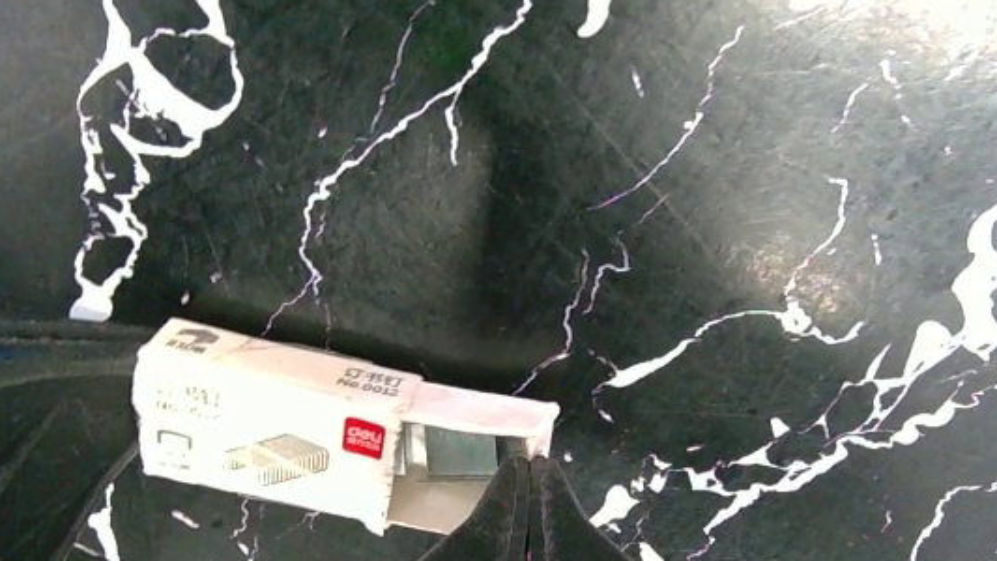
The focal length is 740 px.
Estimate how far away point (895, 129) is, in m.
0.124
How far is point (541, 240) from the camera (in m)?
0.141
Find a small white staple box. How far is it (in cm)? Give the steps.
Position in the image: (309, 429)
Opposite edges: (319, 511), (354, 359)
Apparent span = √((354 - 319)² + (511 - 359)²) = 156 px
True span ≈ 3.2 cm
Depth = focal length · true span / apparent span = 740 · 3.2 / 156 = 15.2 cm
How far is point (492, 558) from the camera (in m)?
0.093
